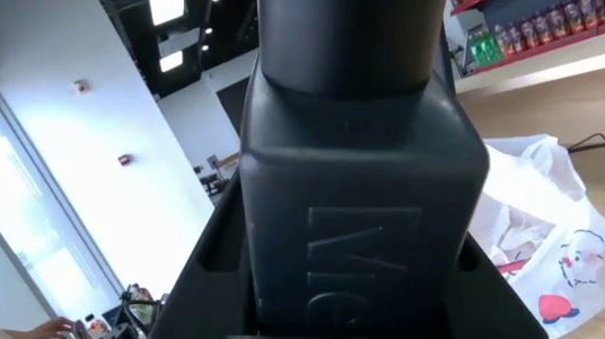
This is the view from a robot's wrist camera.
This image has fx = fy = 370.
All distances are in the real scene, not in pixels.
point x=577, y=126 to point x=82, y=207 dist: 341 cm
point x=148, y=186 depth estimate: 313 cm
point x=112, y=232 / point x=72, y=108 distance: 109 cm
